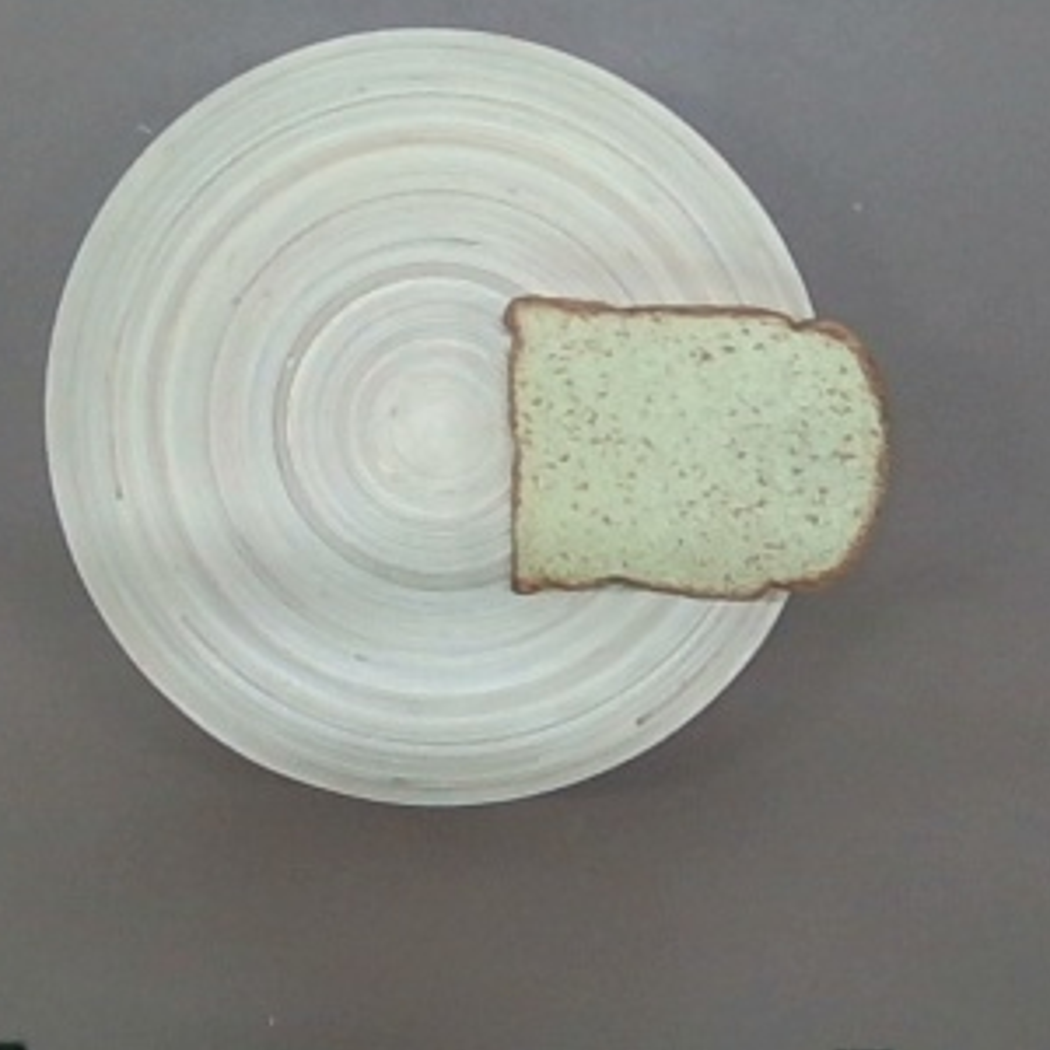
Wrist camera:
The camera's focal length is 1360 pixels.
Find the plate @ (302, 484) in the image. Is the bread @ (694, 453) to the right or left of it?
A. right
B. left
A.
Does the bread @ (694, 453) have a width below 21 cm?
A. Yes
B. No
A.
